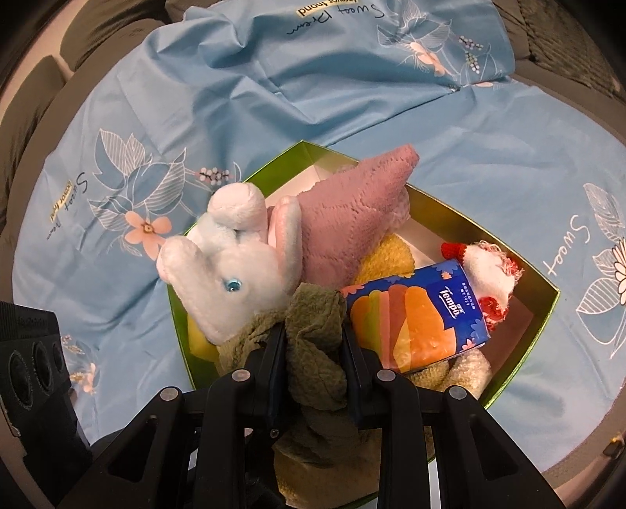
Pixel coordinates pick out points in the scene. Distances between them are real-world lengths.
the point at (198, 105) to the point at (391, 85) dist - 29.7 cm
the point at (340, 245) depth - 14.0 cm
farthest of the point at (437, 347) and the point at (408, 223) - the point at (408, 223)
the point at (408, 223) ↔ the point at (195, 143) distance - 27.7 cm
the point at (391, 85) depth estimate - 29.7 cm
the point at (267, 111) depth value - 30.1 cm
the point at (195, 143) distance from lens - 26.3 cm
